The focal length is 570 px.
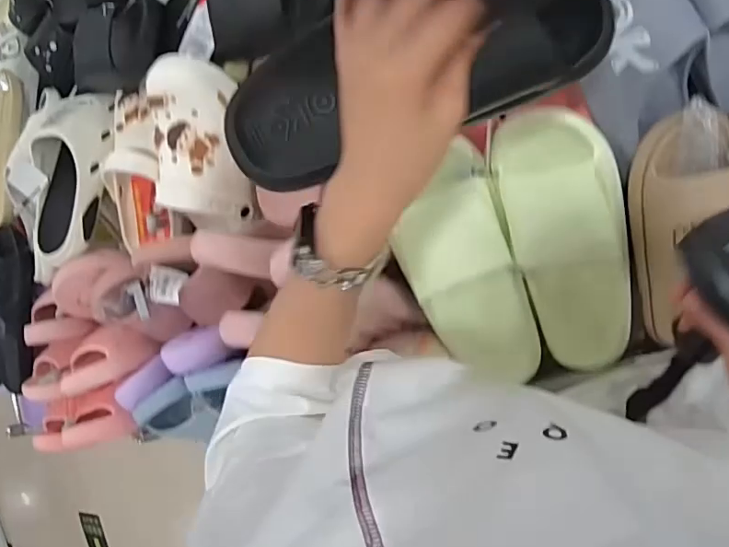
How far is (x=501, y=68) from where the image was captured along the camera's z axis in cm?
30.9

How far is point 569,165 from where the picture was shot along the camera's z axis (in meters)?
0.45

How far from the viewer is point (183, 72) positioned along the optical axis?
557mm

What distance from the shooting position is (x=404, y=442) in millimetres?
269

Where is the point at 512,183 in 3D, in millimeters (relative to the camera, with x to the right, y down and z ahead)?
(128, -78, 477)

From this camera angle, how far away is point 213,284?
62.7 centimetres

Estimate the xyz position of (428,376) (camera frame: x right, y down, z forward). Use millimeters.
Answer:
(36, 61, 328)

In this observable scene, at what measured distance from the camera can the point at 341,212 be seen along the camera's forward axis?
29.9 cm

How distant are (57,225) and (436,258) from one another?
48.1cm

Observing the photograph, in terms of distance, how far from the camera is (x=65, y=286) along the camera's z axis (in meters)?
0.65

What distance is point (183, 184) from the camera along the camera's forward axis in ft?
1.95

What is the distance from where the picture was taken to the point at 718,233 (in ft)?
1.05

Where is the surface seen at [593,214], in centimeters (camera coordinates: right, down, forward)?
(19.2, -4.7, 44.9)
